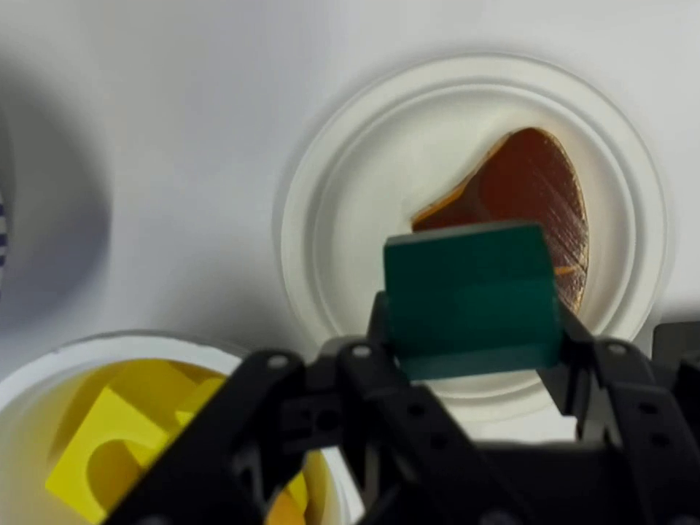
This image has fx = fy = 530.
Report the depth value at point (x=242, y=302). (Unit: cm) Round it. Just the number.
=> 24
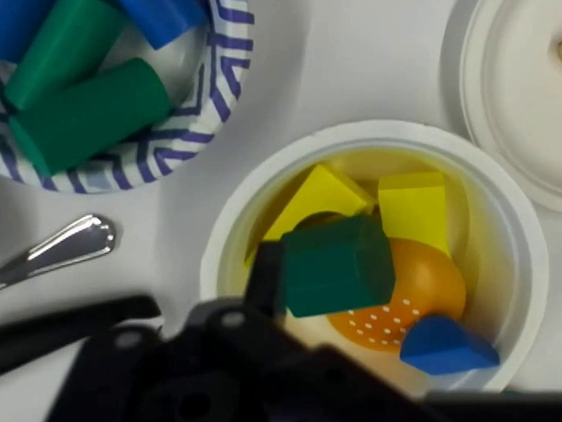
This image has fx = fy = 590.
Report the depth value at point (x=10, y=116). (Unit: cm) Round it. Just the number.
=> 27
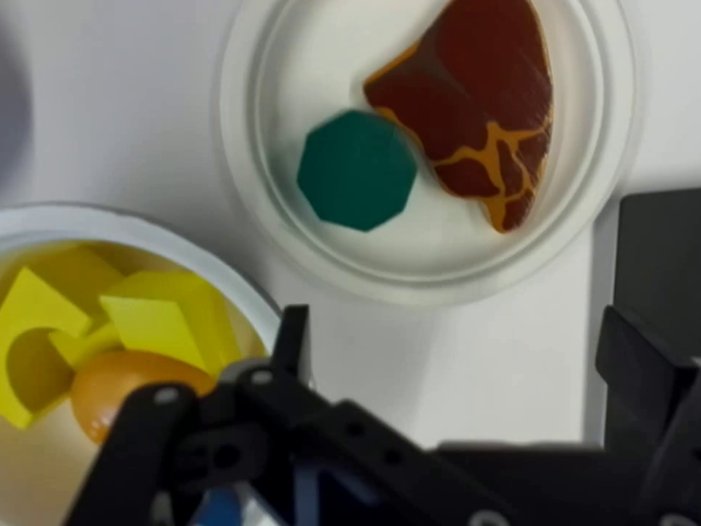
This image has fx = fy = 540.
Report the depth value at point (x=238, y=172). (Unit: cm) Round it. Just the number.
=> 21
